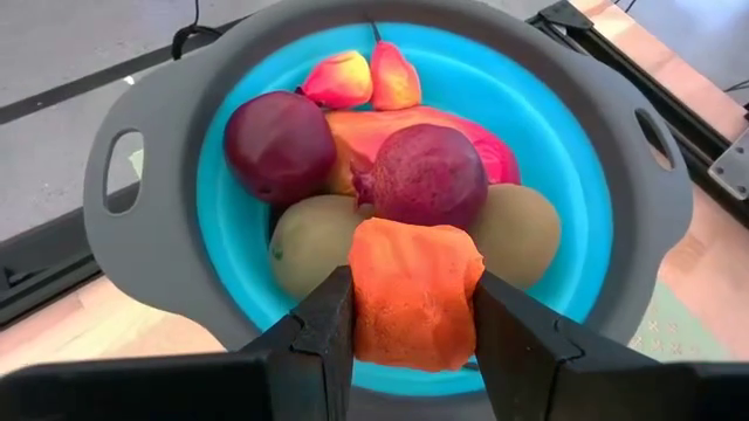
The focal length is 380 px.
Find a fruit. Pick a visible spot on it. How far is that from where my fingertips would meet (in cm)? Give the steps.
Where the fingertips would meet: pixel (412, 280), depth ≈ 11.0 cm
Fruit: pixel (279, 146), depth ≈ 14.8 cm
Forward = object depth - fingertip depth = 14.8 - 11.0 = 3.8 cm
Right of the fingertips ≈ -4.9 cm
Down from the fingertips ≈ -4.6 cm
Total distance = sqrt(forward^2 + right^2 + down^2) = sqrt(3.8^2 + (-4.9)^2 + (-4.6)^2) = 7.7 cm
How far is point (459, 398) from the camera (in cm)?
12.0
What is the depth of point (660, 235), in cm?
15.3
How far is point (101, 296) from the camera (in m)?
0.33
